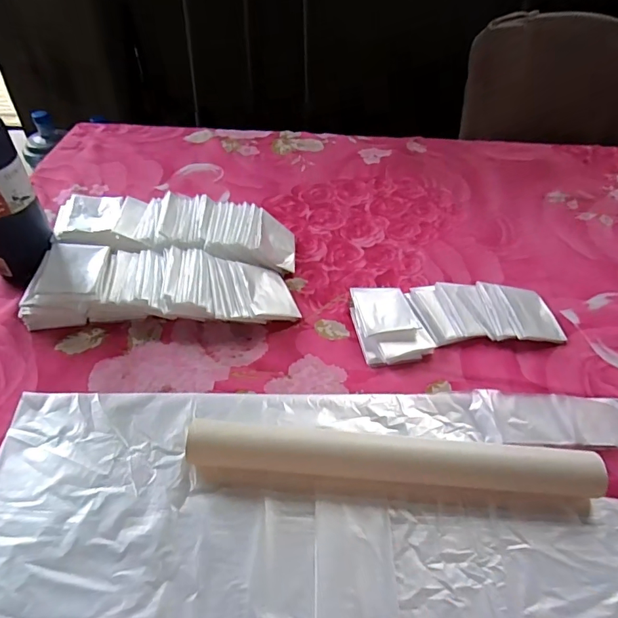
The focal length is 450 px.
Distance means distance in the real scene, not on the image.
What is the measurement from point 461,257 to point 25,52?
4.936 ft

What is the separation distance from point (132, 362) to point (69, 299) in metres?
0.10

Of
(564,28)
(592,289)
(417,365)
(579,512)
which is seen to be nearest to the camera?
(579,512)

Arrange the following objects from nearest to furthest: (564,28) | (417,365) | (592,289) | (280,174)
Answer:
(417,365) → (592,289) → (280,174) → (564,28)

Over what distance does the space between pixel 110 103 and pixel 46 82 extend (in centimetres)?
19.4

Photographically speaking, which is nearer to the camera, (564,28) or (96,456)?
(96,456)

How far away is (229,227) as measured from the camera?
0.57 metres

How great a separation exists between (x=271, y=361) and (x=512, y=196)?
1.652 feet

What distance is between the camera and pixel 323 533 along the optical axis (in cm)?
37.8

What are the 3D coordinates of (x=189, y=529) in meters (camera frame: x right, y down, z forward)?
(-0.099, 0.182, 0.375)

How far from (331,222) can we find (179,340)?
0.949ft

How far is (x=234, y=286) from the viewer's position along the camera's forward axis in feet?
1.73

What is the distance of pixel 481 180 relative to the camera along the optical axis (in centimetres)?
75.8

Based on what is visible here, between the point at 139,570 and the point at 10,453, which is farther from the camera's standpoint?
the point at 10,453

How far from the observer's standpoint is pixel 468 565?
36.7 cm

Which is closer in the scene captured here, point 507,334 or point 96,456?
point 96,456

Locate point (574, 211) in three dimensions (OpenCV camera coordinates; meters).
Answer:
(0.415, -0.152, 0.710)

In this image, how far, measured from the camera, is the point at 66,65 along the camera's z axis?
1413mm

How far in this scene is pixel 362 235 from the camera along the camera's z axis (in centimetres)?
65.2

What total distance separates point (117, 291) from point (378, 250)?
0.34m

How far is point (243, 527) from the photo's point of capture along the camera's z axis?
37.7 cm

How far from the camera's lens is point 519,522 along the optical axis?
0.39m

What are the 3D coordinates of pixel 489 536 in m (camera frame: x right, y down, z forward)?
(0.152, 0.192, 0.382)
